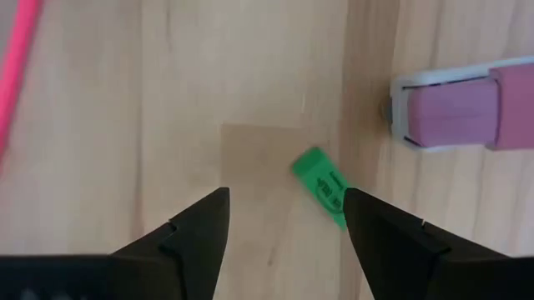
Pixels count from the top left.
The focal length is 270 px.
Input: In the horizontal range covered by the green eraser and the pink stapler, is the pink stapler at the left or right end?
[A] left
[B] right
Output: [B] right
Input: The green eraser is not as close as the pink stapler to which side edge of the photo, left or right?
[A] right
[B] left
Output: [A] right
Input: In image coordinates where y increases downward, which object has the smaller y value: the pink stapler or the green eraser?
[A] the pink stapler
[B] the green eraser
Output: [A] the pink stapler
